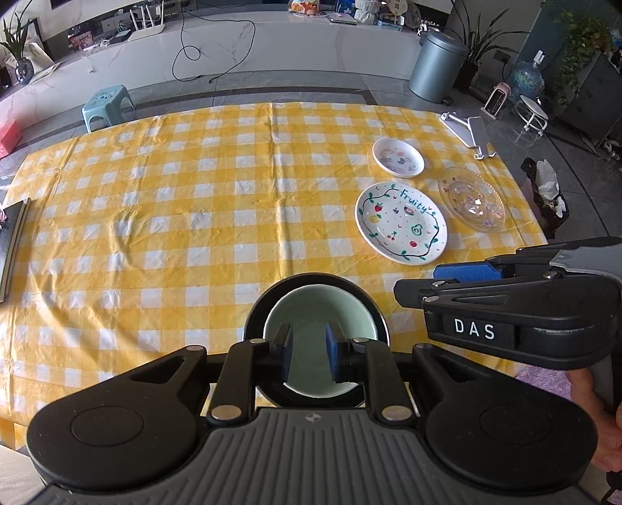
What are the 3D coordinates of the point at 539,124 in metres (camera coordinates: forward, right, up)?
(1.483, 1.701, 1.010)

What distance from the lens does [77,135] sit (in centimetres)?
101.7

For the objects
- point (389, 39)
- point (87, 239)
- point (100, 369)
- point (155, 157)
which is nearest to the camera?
point (100, 369)

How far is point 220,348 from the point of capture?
315mm

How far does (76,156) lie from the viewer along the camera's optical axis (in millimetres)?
428

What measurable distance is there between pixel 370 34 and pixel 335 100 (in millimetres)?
497

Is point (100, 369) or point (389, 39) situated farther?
point (389, 39)

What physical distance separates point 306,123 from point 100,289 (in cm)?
45.6

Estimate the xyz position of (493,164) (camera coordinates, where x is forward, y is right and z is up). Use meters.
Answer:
(0.550, 0.419, 0.220)

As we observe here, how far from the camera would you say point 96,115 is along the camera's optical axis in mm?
930

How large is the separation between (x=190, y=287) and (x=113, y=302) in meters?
0.116

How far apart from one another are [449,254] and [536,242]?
249 mm

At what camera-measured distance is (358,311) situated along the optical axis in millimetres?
250

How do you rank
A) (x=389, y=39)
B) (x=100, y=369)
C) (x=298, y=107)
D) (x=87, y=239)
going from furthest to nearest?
(x=389, y=39), (x=298, y=107), (x=87, y=239), (x=100, y=369)

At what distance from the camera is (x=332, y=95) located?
4.208ft

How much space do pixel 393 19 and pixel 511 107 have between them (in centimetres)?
114.8

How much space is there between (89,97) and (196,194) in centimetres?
156.4

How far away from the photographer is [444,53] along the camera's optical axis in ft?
3.676

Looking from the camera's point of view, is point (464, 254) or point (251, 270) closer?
point (251, 270)

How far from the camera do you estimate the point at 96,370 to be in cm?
27.3

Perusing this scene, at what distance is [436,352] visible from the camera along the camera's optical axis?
0.091m

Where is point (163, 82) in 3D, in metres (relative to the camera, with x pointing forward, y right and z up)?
(1.240, -0.831, 0.984)

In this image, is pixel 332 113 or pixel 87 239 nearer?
pixel 87 239
